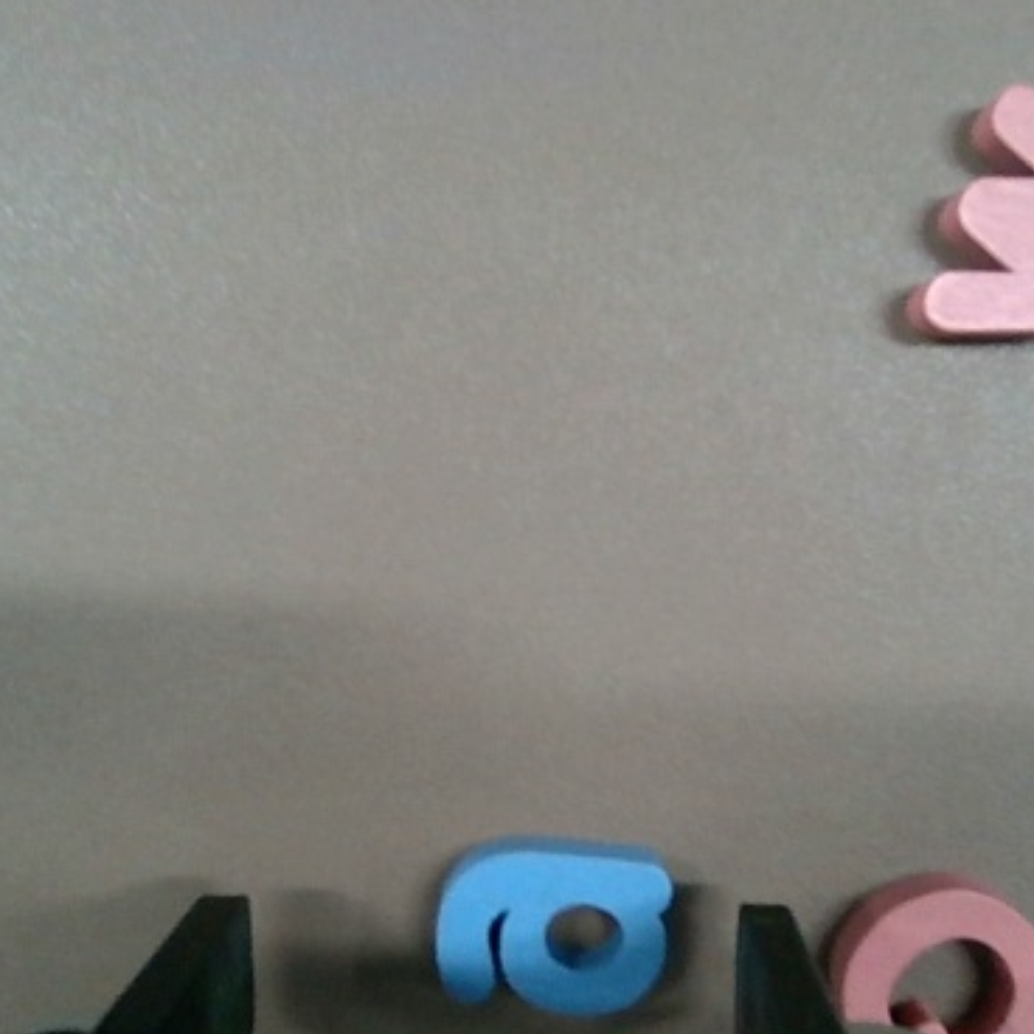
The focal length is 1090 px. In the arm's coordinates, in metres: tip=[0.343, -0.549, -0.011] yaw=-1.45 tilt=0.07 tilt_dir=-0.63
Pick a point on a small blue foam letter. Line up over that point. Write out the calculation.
Small blue foam letter: pixel (507, 889)
Going straight down, the gripper lands at: (494, 977)
Error right in the picture ~ 0.002 m
Error up in the picture ~ 0.016 m
Picture right, in the arm's axes = (cos(yaw), sin(yaw)) = (cos(-1.45), sin(-1.45)) = (0.121, -0.993)
Picture up, in the arm's axes = (-sin(yaw), cos(yaw)) = (0.993, 0.121)
Move = error right * picture right + error up * picture up = 0.002 * (0.121, -0.993) + 0.016 * (0.993, 0.121) = (0.016, 0.000) m
Goal = tip + move = (0.343, -0.549) + (0.016, 0.000) = (0.359, -0.549) m
Length of the move = sqrt(0.016**2 + 0.000**2) = 0.016 m
Lined up to begin with (within 0.02 m)? 0.016 < 0.02, so yes
